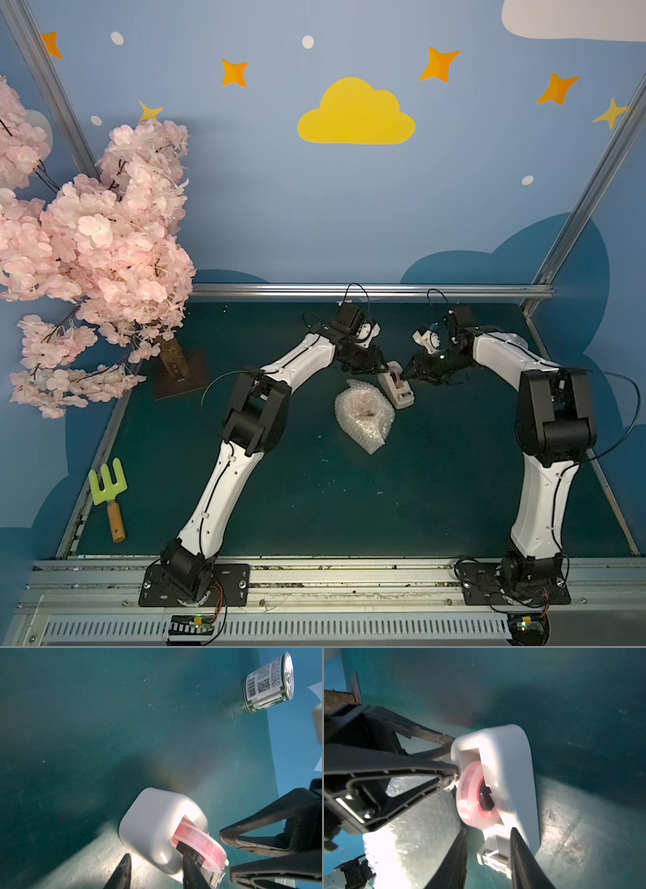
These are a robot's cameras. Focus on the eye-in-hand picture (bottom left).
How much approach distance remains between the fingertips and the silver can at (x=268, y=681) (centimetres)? ~20.9 cm
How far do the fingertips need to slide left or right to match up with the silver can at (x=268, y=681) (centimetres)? Right: 19.1 cm
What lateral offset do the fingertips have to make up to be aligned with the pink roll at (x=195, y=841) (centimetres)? Right: 2.7 cm
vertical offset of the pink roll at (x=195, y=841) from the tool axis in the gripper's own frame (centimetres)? Up: 0.3 cm
